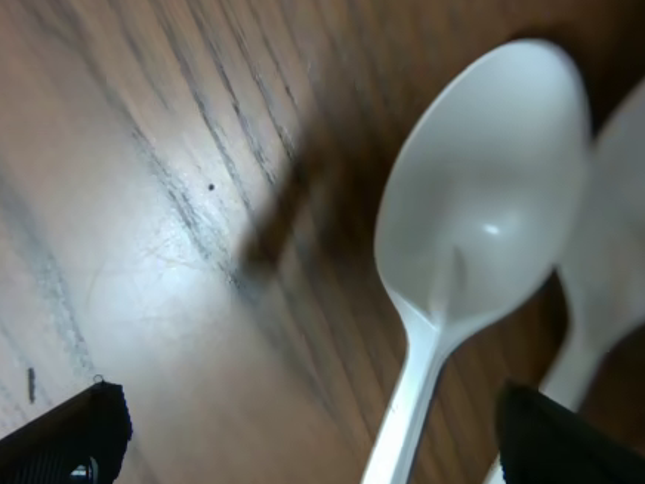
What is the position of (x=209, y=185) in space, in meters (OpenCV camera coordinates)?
(-0.027, -0.013, 0.114)

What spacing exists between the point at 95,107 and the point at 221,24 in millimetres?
36

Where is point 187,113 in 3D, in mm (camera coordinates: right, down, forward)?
(-31, -29, 109)

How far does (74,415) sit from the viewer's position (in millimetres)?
76

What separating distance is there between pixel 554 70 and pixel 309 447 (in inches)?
4.47

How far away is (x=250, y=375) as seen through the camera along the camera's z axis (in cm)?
13.2

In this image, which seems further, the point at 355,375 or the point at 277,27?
the point at 355,375

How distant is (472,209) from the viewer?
103 millimetres

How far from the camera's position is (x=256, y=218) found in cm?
11.6

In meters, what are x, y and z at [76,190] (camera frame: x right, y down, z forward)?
(-0.062, -0.013, 0.119)

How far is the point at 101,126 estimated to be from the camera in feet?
0.369

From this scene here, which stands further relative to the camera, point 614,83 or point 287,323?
point 287,323

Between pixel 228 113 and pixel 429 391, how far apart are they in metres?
0.086

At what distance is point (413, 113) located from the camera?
103 mm

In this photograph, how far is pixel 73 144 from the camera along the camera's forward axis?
115 millimetres

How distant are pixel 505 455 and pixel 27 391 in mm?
138

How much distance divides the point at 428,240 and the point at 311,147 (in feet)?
0.111

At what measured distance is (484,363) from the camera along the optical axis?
12.1cm

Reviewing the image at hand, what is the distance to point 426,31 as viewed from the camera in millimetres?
97

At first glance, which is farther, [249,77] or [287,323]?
[287,323]

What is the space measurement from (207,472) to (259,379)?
0.135 feet
